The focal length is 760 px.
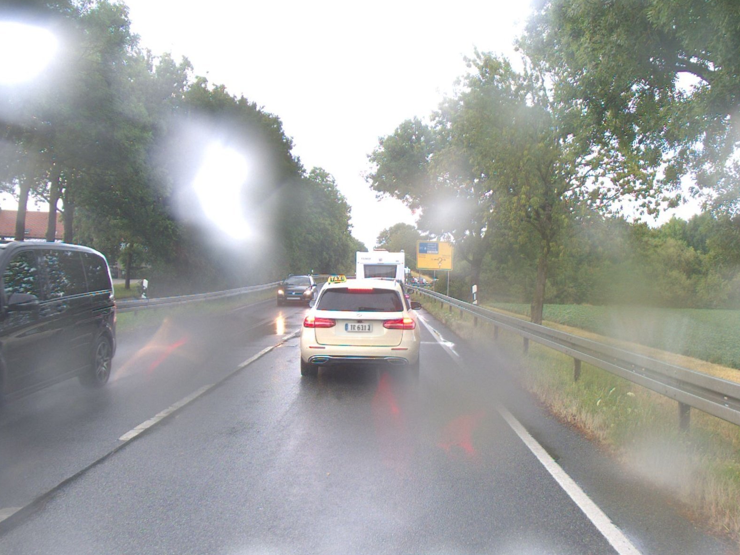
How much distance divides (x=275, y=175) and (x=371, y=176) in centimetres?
659

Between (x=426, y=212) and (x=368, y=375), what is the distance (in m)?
33.7

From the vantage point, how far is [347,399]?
10.7 meters

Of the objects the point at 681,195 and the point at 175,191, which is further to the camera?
the point at 175,191

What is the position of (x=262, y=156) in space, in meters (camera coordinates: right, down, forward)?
(-5.09, -5.48, 36.43)

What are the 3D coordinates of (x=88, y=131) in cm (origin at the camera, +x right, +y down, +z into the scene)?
(-996, -494, 2743)

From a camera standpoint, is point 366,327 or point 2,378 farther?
point 366,327

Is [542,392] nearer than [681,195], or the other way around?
[542,392]

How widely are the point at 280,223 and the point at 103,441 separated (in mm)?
52267

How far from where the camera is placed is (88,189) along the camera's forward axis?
3284cm

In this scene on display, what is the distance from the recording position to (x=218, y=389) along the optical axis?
34.6ft

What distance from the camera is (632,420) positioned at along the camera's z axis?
286 inches

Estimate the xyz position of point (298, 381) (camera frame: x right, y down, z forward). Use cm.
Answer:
(-103, 142, 1099)

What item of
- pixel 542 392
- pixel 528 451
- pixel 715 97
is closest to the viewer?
pixel 528 451

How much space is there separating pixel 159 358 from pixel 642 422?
840cm

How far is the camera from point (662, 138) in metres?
13.0

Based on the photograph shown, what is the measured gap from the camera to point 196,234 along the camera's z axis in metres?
38.2

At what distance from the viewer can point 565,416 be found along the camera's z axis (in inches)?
336

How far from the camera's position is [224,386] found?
36.3 ft

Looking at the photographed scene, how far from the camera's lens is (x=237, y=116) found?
3714 centimetres

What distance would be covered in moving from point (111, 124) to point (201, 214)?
31.7ft

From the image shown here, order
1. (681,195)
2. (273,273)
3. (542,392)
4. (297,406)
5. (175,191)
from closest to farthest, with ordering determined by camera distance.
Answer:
(297,406)
(542,392)
(681,195)
(175,191)
(273,273)

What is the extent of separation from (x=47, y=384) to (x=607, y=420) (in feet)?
19.8
